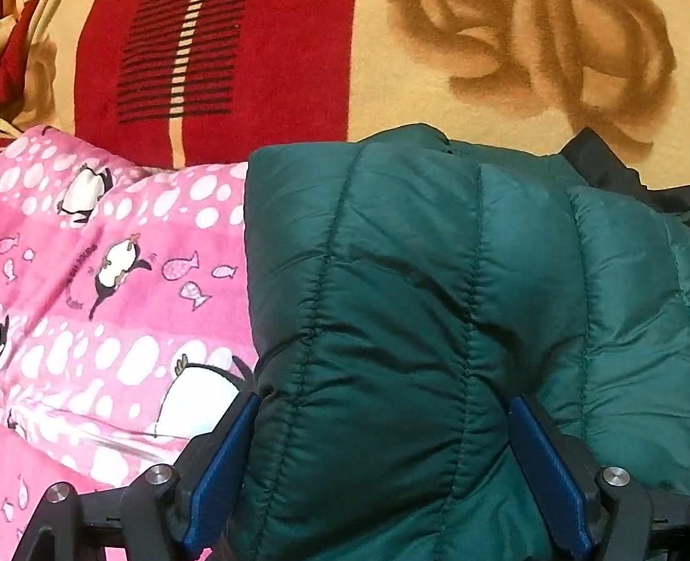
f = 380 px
The spot at column 285, row 259 is at a depth of 0.119 m.
The real-world distance between the spot at column 280, row 216 and the spot at column 674, row 457 is approximately 0.156 m.
The spot at column 674, row 457 has a depth from the camera of 0.076 m.
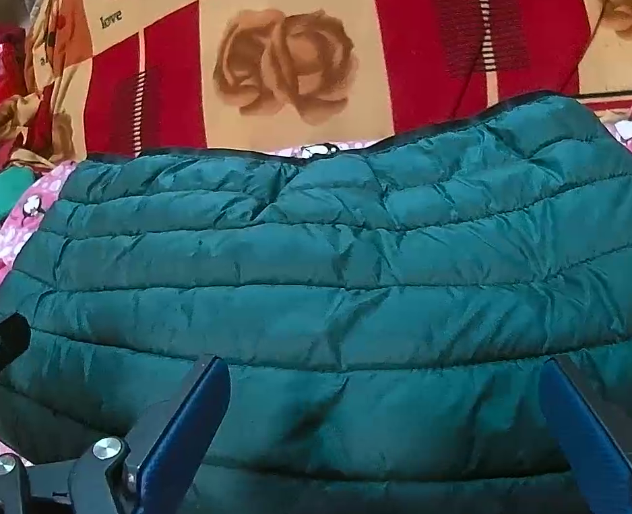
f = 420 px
The spot at column 612, row 141 is at a depth of 0.200 m.
The real-world distance between the spot at column 478, row 37 and the spot at column 612, row 141 is approximately 0.280 m.
The spot at column 630, row 175 has a depth from the camera of 0.173 m.
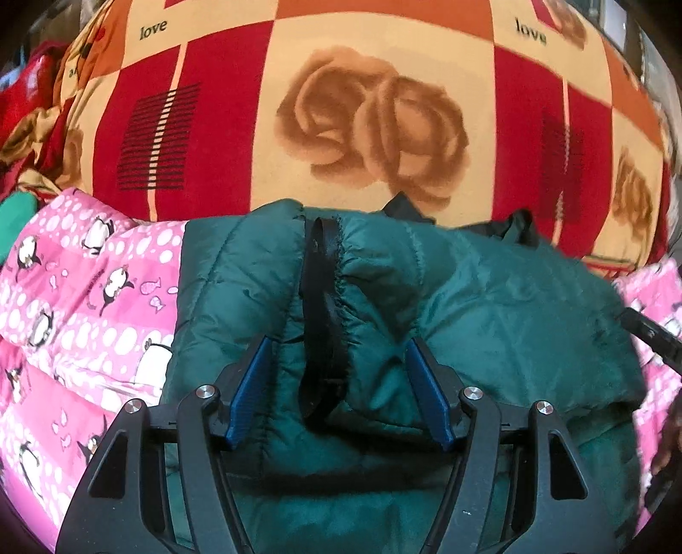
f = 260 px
The spot at column 465, row 78 is at a depth of 0.199 m.
The real-world distance between the spot at column 156, row 268 and the spot at column 248, row 396 is approximately 0.189 m.
The spot at column 248, row 396 has a depth from the camera of 0.080 m.
